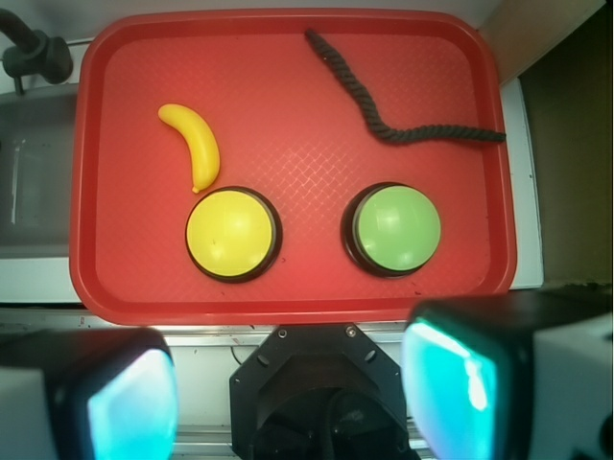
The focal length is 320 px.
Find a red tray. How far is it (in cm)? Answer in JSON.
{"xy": [105, 277], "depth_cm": 30.7}
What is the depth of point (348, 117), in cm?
31.9
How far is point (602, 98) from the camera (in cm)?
23.2
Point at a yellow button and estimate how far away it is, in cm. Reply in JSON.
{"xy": [232, 233], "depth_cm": 27.0}
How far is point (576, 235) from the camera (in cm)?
27.9
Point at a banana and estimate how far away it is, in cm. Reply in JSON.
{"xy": [196, 144], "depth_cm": 29.7}
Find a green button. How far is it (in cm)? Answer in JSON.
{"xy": [394, 228], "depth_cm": 27.1}
